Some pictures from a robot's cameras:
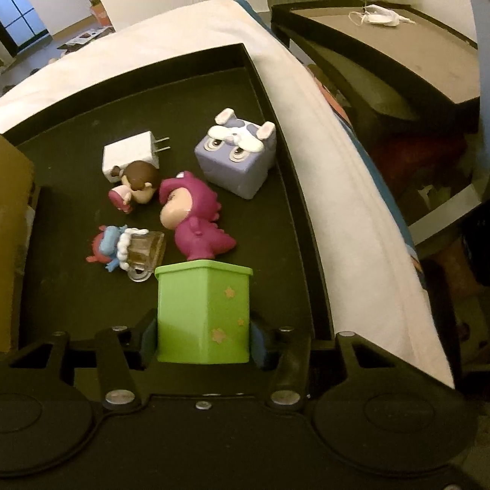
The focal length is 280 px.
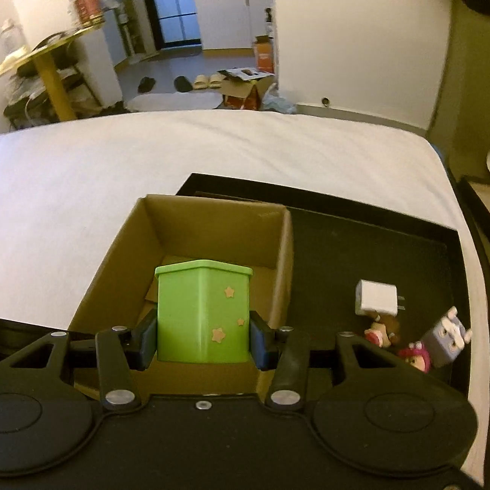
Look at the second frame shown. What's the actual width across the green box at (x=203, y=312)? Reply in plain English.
In reality, the green box at (x=203, y=312) is 0.040 m wide.
